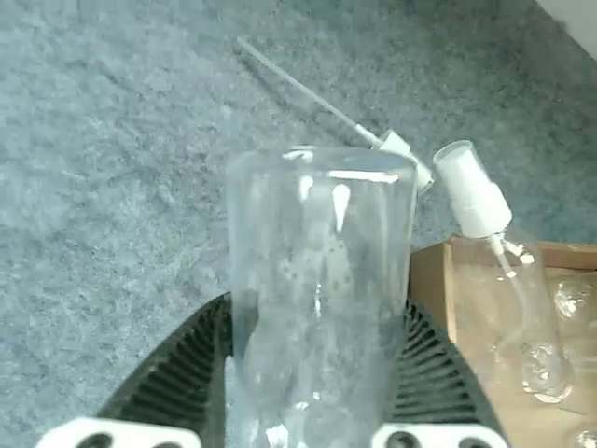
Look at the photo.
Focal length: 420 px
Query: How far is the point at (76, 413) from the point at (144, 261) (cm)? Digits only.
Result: 7.5
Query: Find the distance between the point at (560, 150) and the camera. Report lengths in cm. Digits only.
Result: 31.2
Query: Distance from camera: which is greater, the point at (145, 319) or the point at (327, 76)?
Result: point at (327, 76)
